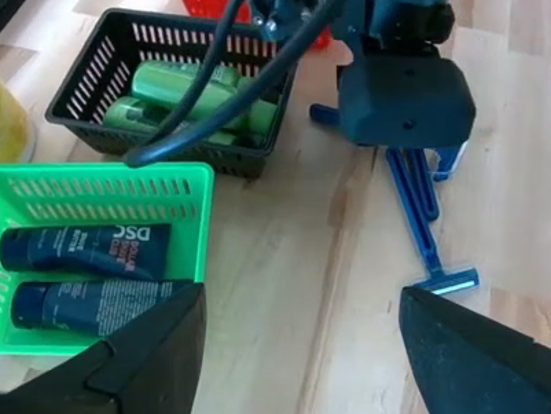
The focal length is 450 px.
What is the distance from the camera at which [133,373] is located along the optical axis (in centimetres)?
6.2

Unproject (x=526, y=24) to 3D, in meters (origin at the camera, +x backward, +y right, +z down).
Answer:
(-0.389, 0.214, -0.156)

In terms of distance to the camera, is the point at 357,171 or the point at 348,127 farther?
the point at 357,171

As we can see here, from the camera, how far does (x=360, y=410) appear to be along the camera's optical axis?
9.76 inches

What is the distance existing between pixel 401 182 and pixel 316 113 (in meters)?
0.083

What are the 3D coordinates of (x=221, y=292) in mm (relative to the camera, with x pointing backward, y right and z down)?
(-283, -35, 55)

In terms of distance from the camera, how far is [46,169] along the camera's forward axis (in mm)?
270

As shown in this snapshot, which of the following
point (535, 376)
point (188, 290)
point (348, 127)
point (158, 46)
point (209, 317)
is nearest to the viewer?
point (535, 376)

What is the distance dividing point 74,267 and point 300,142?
0.588 ft

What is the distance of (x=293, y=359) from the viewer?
10.32 inches

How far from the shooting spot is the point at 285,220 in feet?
1.002

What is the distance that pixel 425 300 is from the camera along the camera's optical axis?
9.6 centimetres

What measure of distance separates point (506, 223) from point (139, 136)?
25.3 cm

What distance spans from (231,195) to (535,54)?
0.276 metres

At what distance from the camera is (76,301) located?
260mm

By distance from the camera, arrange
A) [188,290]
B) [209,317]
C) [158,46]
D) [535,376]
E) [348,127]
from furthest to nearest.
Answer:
1. [158,46]
2. [209,317]
3. [348,127]
4. [188,290]
5. [535,376]

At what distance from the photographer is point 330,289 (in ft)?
0.925

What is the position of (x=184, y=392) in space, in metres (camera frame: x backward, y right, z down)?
(-0.086, -0.018, 0.037)

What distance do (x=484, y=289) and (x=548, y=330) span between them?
4.2 cm

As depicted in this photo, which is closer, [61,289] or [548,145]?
[61,289]

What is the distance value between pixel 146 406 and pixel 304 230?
0.240 m

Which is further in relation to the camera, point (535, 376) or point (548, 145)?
point (548, 145)

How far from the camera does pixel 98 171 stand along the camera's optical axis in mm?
270
